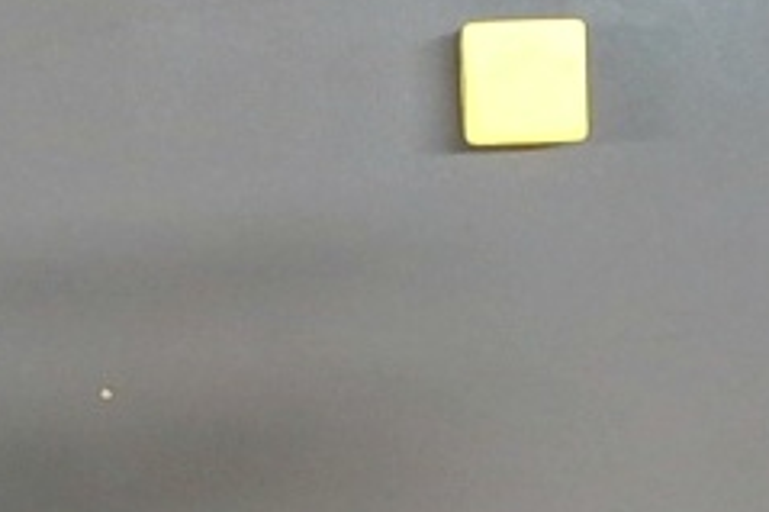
Report the depth value at the yellow block.
50.3 centimeters, roughly.

Planning a pinch grasp: is the yellow block narrower than the 9 centimeters finger gap?
yep

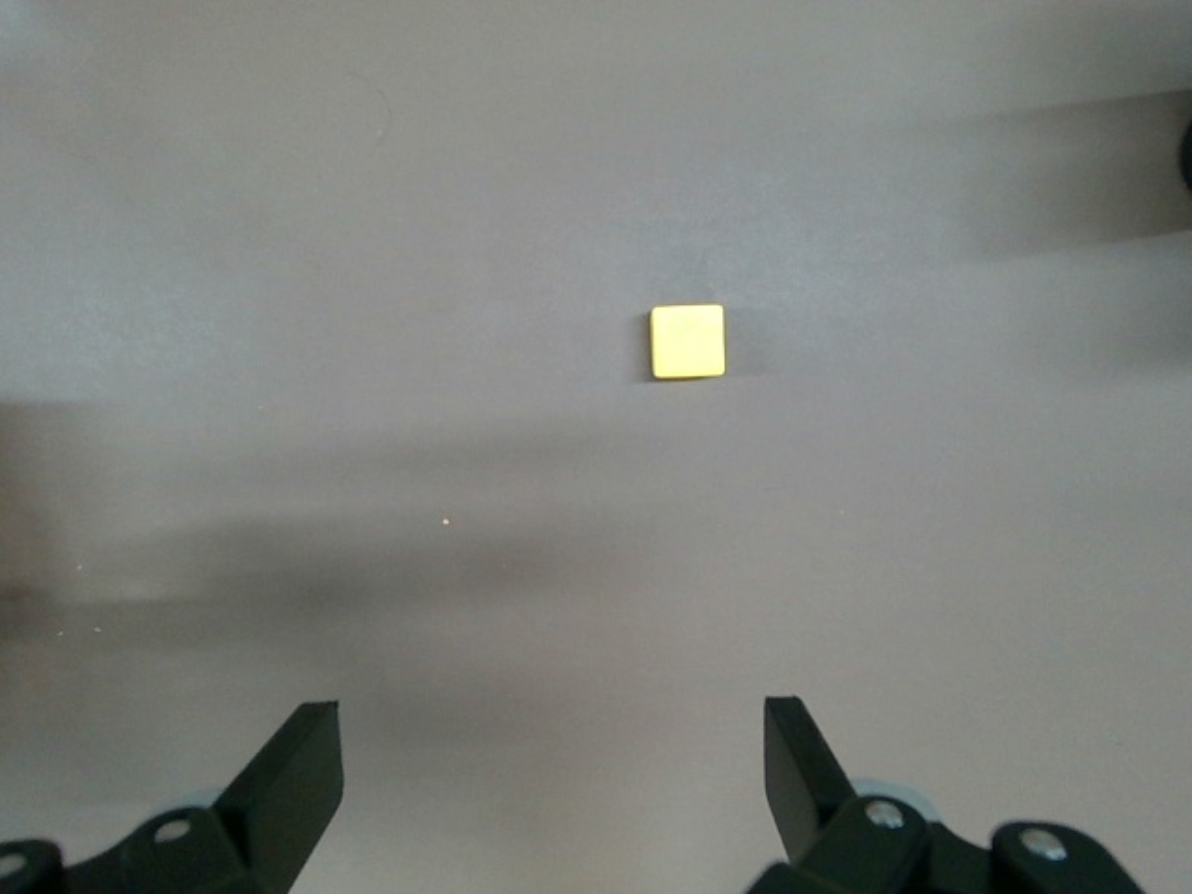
Report the depth value at the yellow block.
50.4 centimeters, roughly.

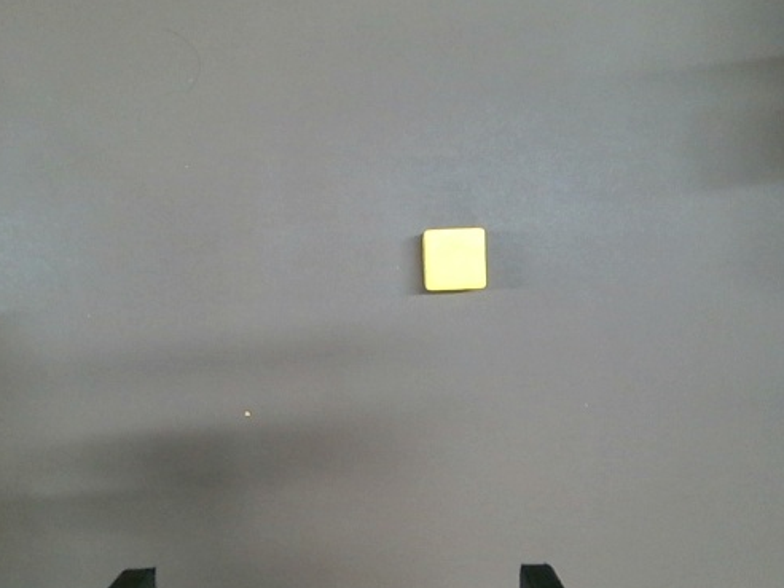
Report the depth value at the block.
50.3 centimeters, roughly.

